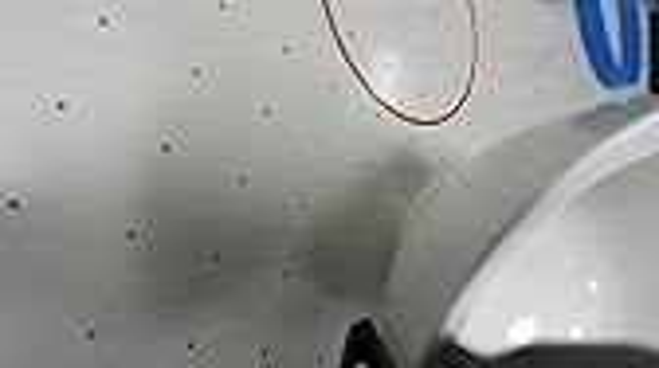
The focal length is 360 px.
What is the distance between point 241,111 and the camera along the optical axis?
121 mm

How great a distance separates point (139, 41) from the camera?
0.10 metres

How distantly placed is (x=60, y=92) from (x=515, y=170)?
121mm

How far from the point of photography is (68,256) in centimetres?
9.0

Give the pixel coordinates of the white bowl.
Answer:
[551,244]

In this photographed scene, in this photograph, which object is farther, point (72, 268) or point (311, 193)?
point (311, 193)

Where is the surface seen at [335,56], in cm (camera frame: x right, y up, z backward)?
(0.3, 5.4, -15.0)

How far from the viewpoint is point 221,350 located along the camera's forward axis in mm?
113

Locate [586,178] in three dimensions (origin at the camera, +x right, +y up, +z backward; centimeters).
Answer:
(6.0, 0.1, -8.4)

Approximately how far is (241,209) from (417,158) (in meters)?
0.10

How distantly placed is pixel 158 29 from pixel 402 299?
0.365ft

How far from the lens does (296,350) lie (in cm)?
13.1

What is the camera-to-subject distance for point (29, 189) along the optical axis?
8.6cm

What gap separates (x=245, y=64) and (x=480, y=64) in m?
0.17

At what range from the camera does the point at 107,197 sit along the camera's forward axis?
0.10 metres

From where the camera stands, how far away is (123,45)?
100 mm

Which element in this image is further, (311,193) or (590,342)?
(590,342)

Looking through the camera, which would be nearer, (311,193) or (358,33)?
(311,193)
